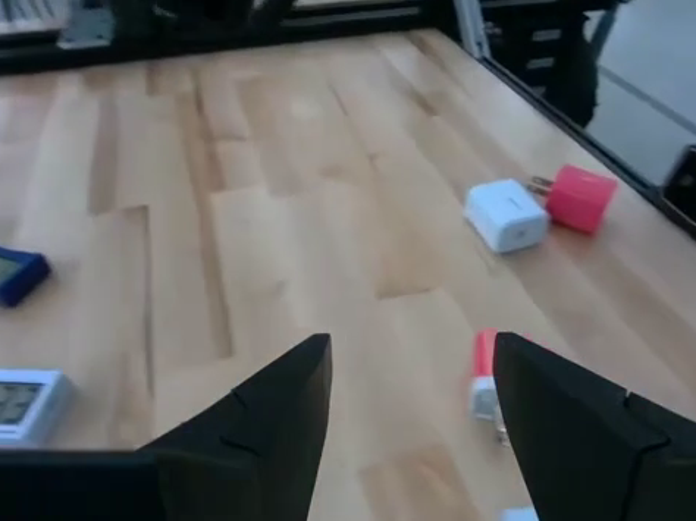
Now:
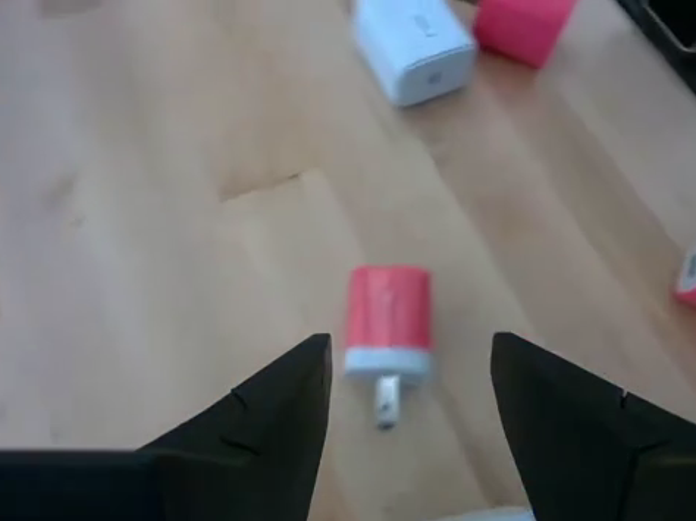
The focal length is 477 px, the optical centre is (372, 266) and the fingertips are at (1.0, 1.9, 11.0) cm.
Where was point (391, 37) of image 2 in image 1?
[493, 209]
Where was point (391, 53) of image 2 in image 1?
[493, 217]
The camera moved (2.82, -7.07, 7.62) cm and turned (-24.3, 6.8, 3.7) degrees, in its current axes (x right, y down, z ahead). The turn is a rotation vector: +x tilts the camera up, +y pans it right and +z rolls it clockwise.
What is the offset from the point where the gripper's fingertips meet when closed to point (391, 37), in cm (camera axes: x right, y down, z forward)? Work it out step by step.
In image 1: (493, 209)
Lens distortion: small
Corrected for the turn = (493, 209) rotated by (24.3, -6.8, -3.7) degrees = (436, -25)
Shift in y = -25 − 37 = -62 px
Pixels from centre = -25 − 266 = -291 px
Depth = (focal length × move down − pixels from centre × move ahead) / shift = (477 × (-7.07) − (-291) × 7.62) / (-62) = (-3372.39 − (-2217.42)) / (-62) = -1154.97 / (-62) = 18.6 cm
Right of the camera = (x − centre x) × depth / focal length = (391 − 372) × 18.6 / 477 = 0.7 cm
Down from the camera = (y − centre y) × depth / focal length = (37 − 266) × 18.6 / 477 = -8.9 cm
From the fingertips = (right, down, depth) − fingertips = (0.7, -8.9, 18.6) − (1.0, 1.9, 11.0) = (-0.3, -10.8, 7.6) cm
Is that point where the fingertips would close? no
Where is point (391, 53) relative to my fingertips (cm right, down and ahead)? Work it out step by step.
In image 1: (493, 217)
Lens distortion: small
Corrected for the turn = (493, 217) rotated by (24.3, -6.8, -3.7) degrees = (436, -14)
Shift in y = -14 − 53 = -67 px
Pixels from centre = -14 − 266 = -280 px
Depth = (focal length × move down − pixels from centre × move ahead) / shift = (477 × (-7.07) − (-280) × 7.62) / (-67) = (-3372.39 − (-2133.6)) / (-67) = -1238.79 / (-67) = 18.5 cm
Right of the camera = (x − centre x) × depth / focal length = (391 − 372) × 18.5 / 477 = 0.7 cm
Down from the camera = (y − centre y) × depth / focal length = (53 − 266) × 18.5 / 477 = -8.3 cm
From the fingertips = (right, down, depth) − fingertips = (0.7, -8.3, 18.5) − (1.0, 1.9, 11.0) = (-0.3, -10.2, 7.5) cm
Is that point where the fingertips would close? no
